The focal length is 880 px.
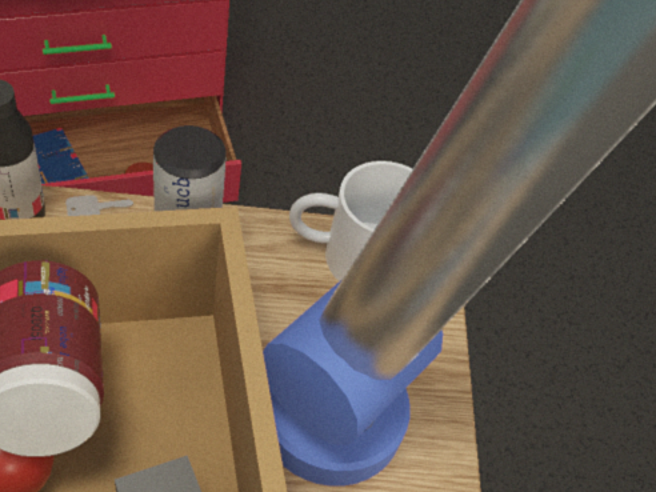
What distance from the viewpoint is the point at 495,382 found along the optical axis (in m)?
1.800

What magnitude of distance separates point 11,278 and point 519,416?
1375 mm

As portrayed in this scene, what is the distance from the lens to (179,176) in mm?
621

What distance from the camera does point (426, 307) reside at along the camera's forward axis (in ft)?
1.517

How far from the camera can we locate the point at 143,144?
6.734 feet

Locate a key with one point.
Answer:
(92, 206)

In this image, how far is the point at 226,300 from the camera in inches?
24.04

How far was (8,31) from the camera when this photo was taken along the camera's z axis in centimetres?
170.4

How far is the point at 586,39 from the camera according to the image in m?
0.310

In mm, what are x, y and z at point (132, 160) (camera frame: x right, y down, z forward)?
(-452, -198, 2017)

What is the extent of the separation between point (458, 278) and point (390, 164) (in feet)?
1.007

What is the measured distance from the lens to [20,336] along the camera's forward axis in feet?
1.690

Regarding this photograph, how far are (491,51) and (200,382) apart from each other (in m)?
0.389

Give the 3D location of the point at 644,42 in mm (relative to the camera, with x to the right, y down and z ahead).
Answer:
(104, -67, 302)

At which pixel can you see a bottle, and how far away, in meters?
(6, 154), 0.657 meters
